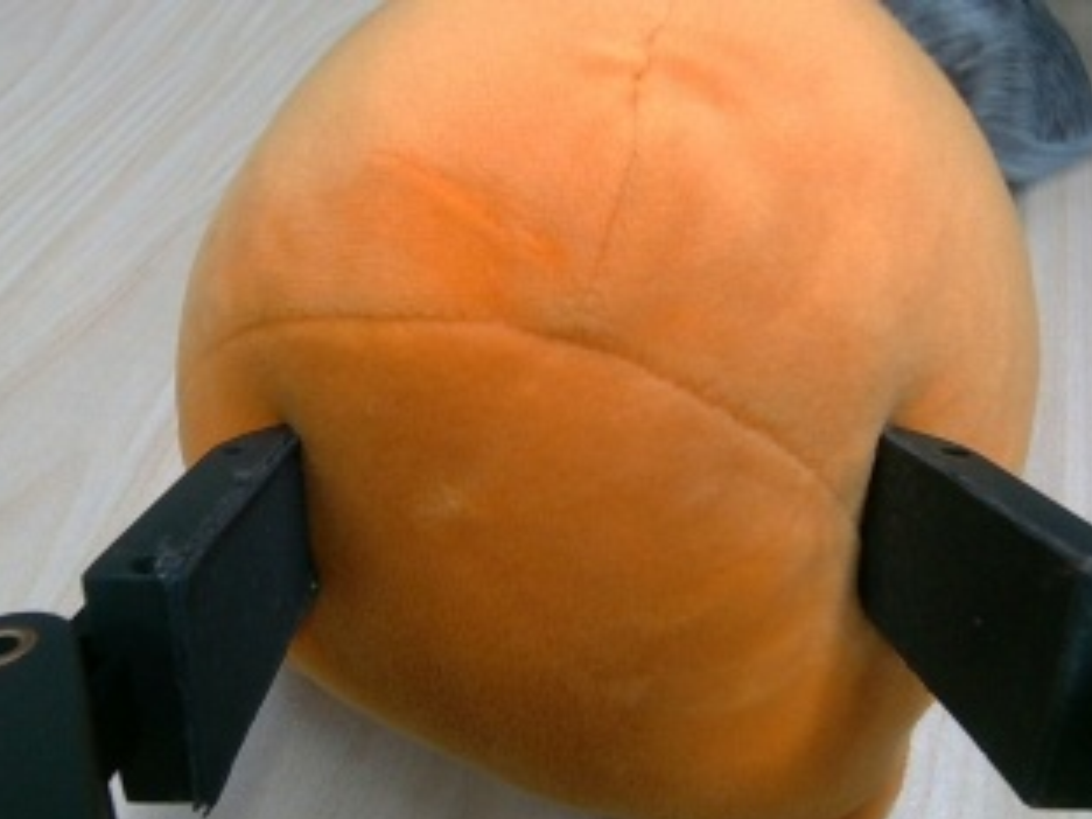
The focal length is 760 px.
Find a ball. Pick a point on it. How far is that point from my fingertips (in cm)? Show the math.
Where the fingertips would meet: at (579, 470), depth ≈ 11.4 cm
Ball: at (614, 421), depth ≈ 7.6 cm
Forward = object depth - fingertip depth = 7.6 - 11.4 = -3.8 cm
Right of the fingertips ≈ 0.0 cm
Down from the fingertips ≈ -0.7 cm
Total distance = sqrt(forward^2 + right^2 + down^2) = sqrt((-3.8)^2 + 0.0^2 + (-0.7)^2) = 3.9 cm
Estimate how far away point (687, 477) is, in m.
0.077
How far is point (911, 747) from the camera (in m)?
0.130
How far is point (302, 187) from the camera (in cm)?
8.4
